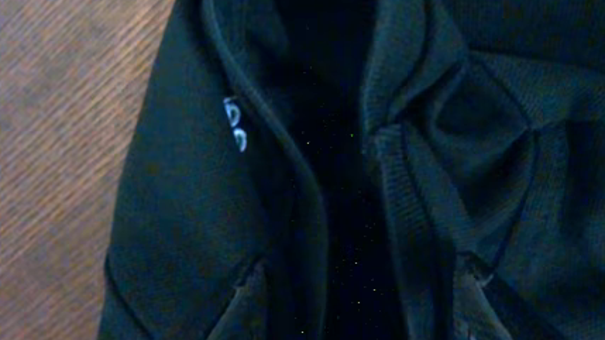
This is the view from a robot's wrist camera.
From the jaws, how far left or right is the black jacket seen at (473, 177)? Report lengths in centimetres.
Right 2.8 centimetres.
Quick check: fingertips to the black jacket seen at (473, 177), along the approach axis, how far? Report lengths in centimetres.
2.3 centimetres.
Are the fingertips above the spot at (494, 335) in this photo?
Yes.
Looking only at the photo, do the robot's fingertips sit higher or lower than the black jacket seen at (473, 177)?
Lower.
